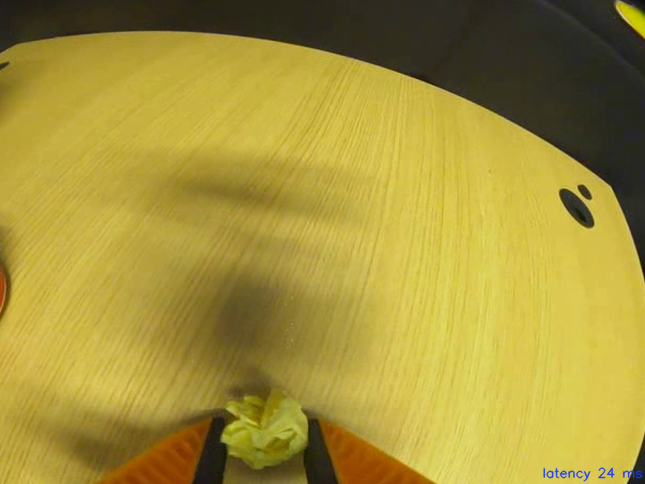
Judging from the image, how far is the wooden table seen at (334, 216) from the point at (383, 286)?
0.055 m.

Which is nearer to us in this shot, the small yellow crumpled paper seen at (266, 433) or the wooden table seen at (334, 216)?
The small yellow crumpled paper.

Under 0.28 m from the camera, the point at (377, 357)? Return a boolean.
True

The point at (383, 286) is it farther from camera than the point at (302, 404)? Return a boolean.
True

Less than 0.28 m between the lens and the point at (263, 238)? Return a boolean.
True

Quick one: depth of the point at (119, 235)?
0.162 m.

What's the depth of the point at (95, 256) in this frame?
0.150 m.

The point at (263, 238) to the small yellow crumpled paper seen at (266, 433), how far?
0.112 m.

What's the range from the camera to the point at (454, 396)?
0.154 m.

